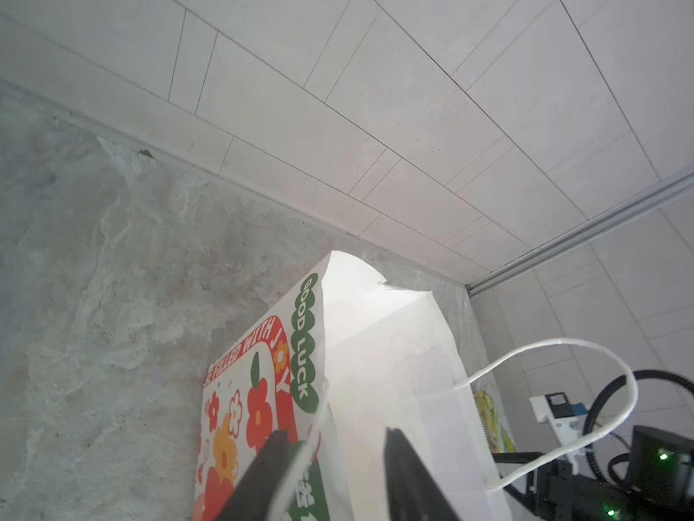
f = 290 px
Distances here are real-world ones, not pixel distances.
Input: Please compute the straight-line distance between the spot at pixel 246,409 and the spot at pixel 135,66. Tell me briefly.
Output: Somewhere around 17.6 in.
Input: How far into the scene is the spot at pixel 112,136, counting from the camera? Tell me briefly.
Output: I'd estimate 16.9 in.
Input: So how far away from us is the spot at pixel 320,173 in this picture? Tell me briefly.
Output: Estimated at 22.1 in.
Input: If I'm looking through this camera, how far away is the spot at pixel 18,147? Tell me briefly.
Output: Depth: 13.7 in.
